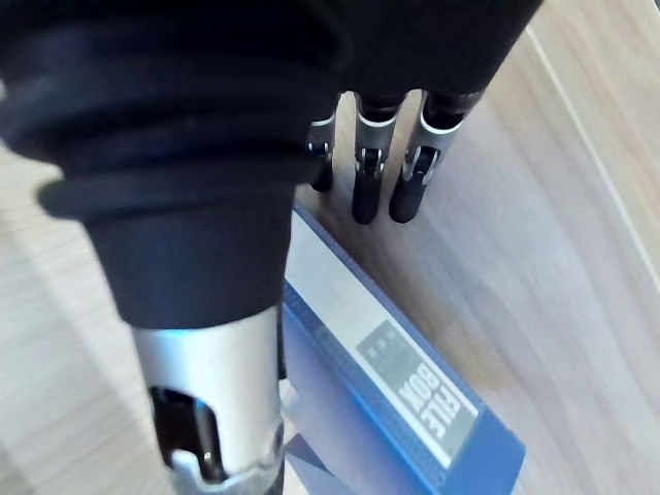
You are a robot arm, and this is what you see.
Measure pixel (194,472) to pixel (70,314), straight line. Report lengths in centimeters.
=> I'd say 32.4 centimeters.
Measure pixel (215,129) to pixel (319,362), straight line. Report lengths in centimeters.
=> I'd say 8.1 centimeters.
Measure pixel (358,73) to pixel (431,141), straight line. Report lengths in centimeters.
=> I'd say 5.4 centimeters.
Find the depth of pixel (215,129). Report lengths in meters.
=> About 0.047 meters from the camera.
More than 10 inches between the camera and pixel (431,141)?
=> No
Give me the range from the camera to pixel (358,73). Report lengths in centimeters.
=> It's roughly 6.2 centimeters from the lens.
